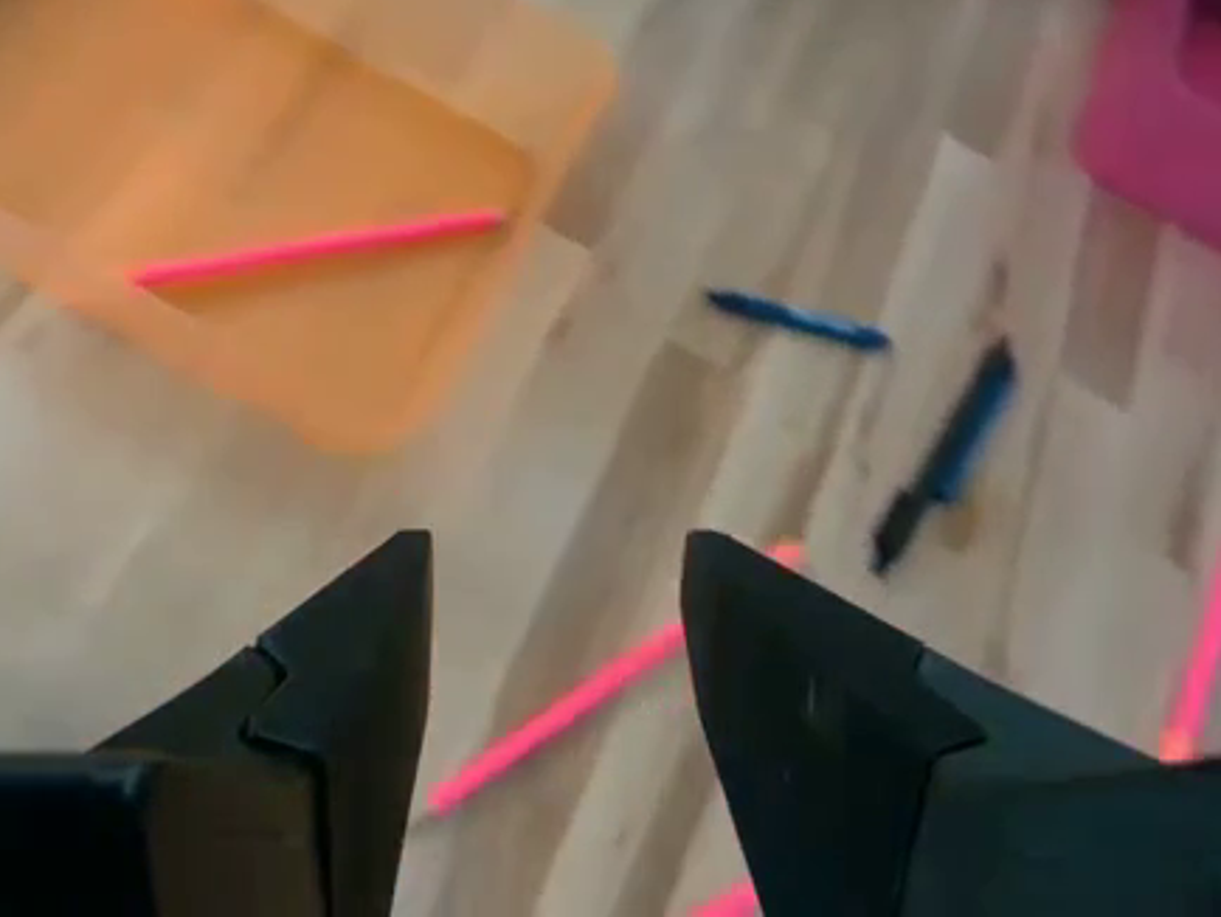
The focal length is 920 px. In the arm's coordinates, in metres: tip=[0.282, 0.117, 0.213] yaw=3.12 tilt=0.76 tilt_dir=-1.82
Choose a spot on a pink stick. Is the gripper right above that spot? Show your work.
Pink stick: at (198, 268)
Where the gripper would land: (386, 719)
Gap right in the picture ~ -0.081 m
Gap up in the picture ~ 0.164 m
Picture right, in the arm's axes = (cos(yaw), sin(yaw)) = (cos(3.12), sin(3.12)) = (-1.000, 0.022)
Picture up, in the arm's axes = (-sin(yaw), cos(yaw)) = (-0.022, -1.000)
Move = gap right * picture right + gap up * picture up = -0.081 * (-1.000, 0.022) + 0.164 * (-0.022, -1.000) = (0.077, -0.166) m
Goal = tip + move = (0.282, 0.117) + (0.077, -0.166) = (0.359, -0.049) m
Distance to move = sqrt(0.077**2 + (-0.166)**2) = 0.183 m
Lined up (within 0.02 m)? 0.183 >= 0.02, so no
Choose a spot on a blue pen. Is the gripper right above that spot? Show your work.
Blue pen: at (738, 302)
Where the gripper would land: (386, 719)
Gap right in the picture ~ 0.151 m
Gap up in the picture ~ 0.180 m
Picture right, in the arm's axes = (cos(yaw), sin(yaw)) = (cos(3.12), sin(3.12)) = (-1.000, 0.022)
Picture up, in the arm's axes = (-sin(yaw), cos(yaw)) = (-0.022, -1.000)
Move = gap right * picture right + gap up * picture up = 0.151 * (-1.000, 0.022) + 0.180 * (-0.022, -1.000) = (-0.155, -0.177) m
Goal = tip + move = (0.282, 0.117) + (-0.155, -0.177) = (0.127, -0.060) m
Distance to move = sqrt((-0.155)**2 + (-0.177)**2) = 0.235 m
Lined up (within 0.02 m)? 0.235 >= 0.02, so no
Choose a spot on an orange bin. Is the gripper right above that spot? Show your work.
Orange bin: at (119, 85)
Where the gripper would land: (386, 719)
Gap right in the picture ~ -0.124 m
Gap up in the picture ~ 0.252 m
Picture right, in the arm's axes = (cos(yaw), sin(yaw)) = (cos(3.12), sin(3.12)) = (-1.000, 0.022)
Picture up, in the arm's axes = (-sin(yaw), cos(yaw)) = (-0.022, -1.000)
Move = gap right * picture right + gap up * picture up = -0.124 * (-1.000, 0.022) + 0.252 * (-0.022, -1.000) = (0.118, -0.255) m
Goal = tip + move = (0.282, 0.117) + (0.118, -0.255) = (0.400, -0.138) m
Distance to move = sqrt(0.118**2 + (-0.255)**2) = 0.281 m
Lined up (within 0.02 m)? 0.281 >= 0.02, so no
